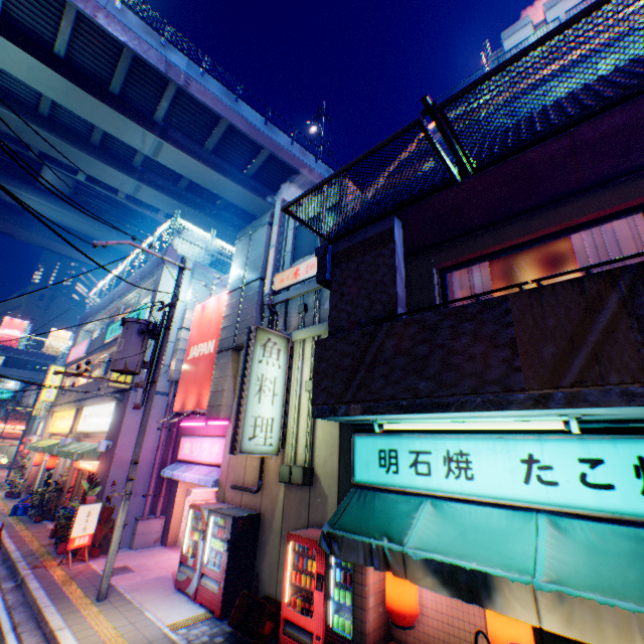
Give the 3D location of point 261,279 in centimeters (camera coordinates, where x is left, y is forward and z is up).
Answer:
(226, 1193, 158)

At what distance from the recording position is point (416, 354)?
3998 millimetres

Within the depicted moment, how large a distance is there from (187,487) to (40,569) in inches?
188

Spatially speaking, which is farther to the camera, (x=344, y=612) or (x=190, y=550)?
(x=190, y=550)

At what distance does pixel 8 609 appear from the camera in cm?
779

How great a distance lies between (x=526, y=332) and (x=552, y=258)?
8.13ft

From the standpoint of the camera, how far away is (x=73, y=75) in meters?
19.2

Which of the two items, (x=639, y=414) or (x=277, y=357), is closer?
(x=639, y=414)

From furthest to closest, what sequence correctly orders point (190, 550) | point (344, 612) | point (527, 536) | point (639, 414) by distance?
point (190, 550) → point (344, 612) → point (527, 536) → point (639, 414)

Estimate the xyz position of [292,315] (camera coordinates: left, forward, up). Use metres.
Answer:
(0.98, 10.68, 0.22)

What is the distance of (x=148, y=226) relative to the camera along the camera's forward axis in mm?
36062

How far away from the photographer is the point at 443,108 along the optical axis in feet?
11.5

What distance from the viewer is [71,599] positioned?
7.99 meters

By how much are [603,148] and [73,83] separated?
26.5 meters

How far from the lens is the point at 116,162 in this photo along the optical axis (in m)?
25.1

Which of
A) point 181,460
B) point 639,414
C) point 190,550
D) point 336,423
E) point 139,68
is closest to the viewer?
point 639,414

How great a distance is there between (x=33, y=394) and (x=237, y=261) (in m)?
28.7

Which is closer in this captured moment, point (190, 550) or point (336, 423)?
point (336, 423)

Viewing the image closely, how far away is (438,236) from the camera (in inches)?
221

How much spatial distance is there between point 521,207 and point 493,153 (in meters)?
1.31

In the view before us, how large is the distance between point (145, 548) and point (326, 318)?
1118 cm

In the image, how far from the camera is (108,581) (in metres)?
8.17

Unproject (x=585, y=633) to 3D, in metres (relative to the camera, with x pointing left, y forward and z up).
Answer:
(-2.14, 2.61, -2.53)
